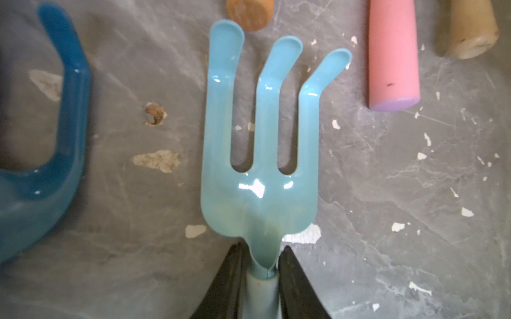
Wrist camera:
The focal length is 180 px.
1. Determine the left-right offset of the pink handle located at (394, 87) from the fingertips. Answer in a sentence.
Relative to the jaws, the side-to-side position of the pink handle located at (394, 87) is 7.9 centimeters to the right.
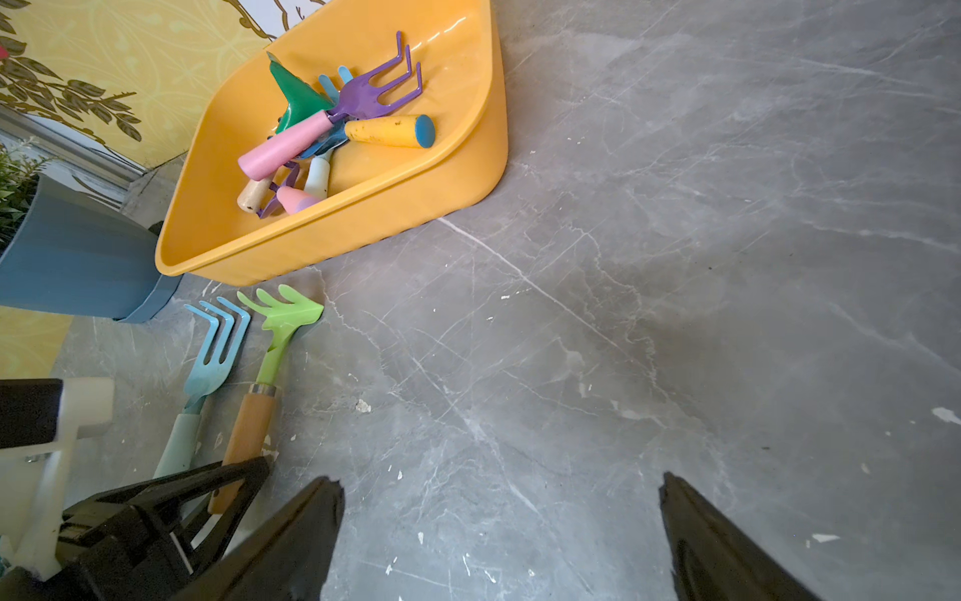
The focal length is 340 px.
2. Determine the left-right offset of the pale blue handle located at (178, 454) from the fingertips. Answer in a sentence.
Relative to the jaws, the side-to-side position of the pale blue handle located at (178, 454) is 27.8 centimeters to the left.
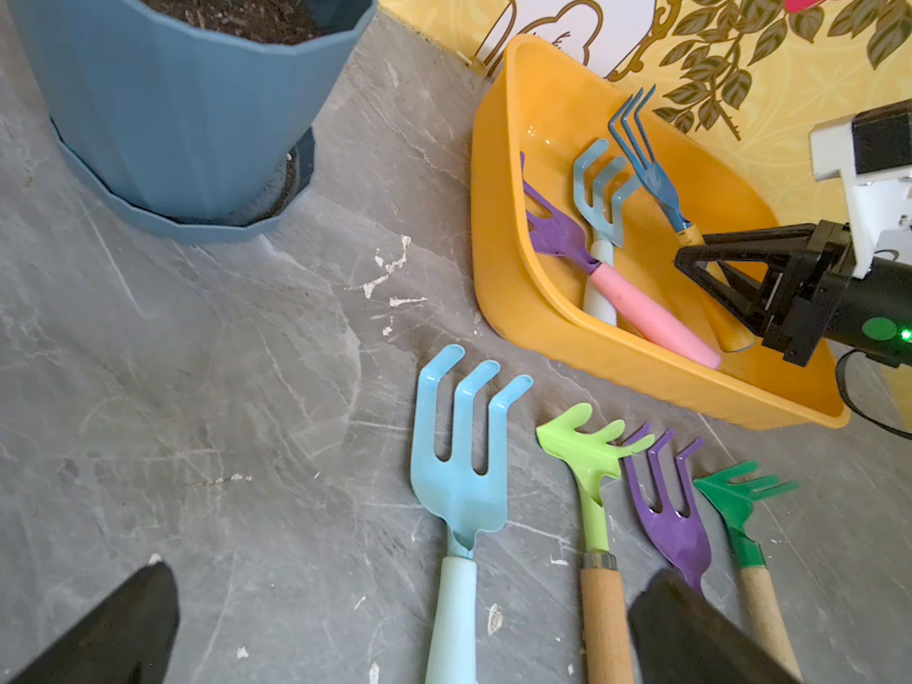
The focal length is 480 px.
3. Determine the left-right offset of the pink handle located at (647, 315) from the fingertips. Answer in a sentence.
Relative to the jaws, the side-to-side position of the pink handle located at (647, 315) is 18.6 centimeters to the right.
